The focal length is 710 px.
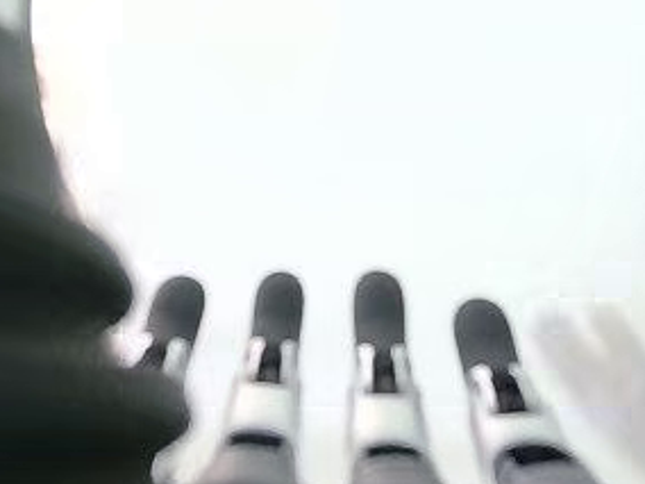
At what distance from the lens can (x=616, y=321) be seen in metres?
0.322

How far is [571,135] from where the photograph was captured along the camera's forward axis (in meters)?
0.323

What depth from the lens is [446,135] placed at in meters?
0.376

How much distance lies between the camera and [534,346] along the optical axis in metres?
0.352

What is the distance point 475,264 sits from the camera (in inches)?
14.55

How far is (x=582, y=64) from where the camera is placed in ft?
1.041

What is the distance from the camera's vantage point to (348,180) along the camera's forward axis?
0.437 metres

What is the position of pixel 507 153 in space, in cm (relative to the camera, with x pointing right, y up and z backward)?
(9.1, 4.5, -34.8)

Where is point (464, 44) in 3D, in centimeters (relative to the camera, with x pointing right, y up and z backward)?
(7.4, 10.5, -36.4)

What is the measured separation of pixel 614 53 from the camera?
1.007ft

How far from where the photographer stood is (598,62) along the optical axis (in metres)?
0.312
